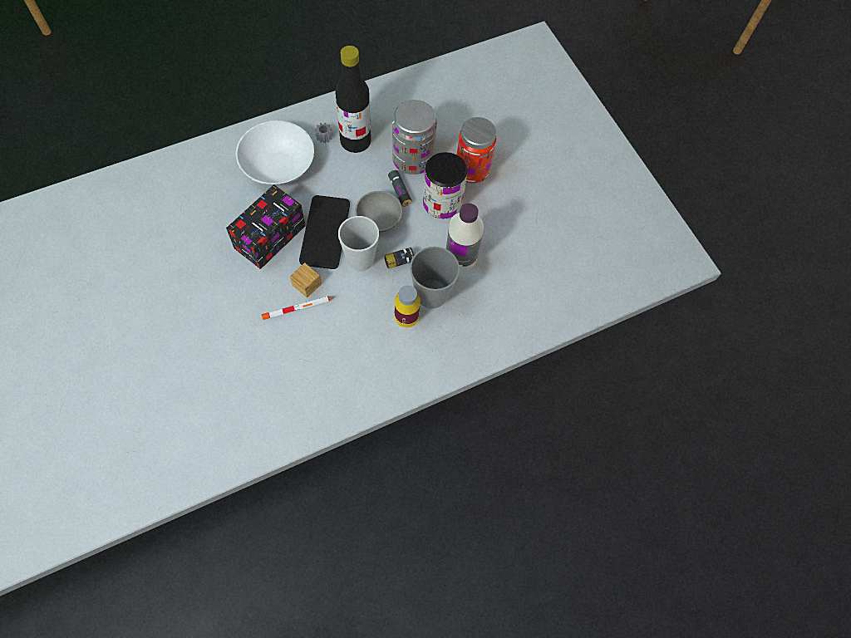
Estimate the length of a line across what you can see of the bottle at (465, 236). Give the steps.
True size ≈ 5.6 cm
Edges: (448, 233), (481, 240)
Size in pixels = sqrt((481 - 448)^2 + (240 - 233)^2) = 34 px
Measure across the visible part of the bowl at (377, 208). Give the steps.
True size ≈ 8.0 cm
Edges: (362, 197), (398, 222)
Size in pixels = sqrt((398 - 362)^2 + (222 - 197)^2) = 44 px
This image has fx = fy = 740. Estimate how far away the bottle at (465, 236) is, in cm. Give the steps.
Depth = focal length * true size / size in pixels = 740 * 5.6 / 34 = 121.9 cm
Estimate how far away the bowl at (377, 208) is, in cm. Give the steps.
Depth = focal length * true size / size in pixels = 740 * 8.0 / 44 = 134.5 cm
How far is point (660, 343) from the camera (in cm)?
209.4
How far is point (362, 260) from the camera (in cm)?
127.2
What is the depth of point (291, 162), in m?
1.40
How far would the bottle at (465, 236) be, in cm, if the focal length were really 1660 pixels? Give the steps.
Depth = focal length * true size / size in pixels = 1660 * 5.6 / 34 = 273.4 cm
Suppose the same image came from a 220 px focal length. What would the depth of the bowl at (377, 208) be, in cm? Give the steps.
Depth = focal length * true size / size in pixels = 220 * 8.0 / 44 = 40.0 cm
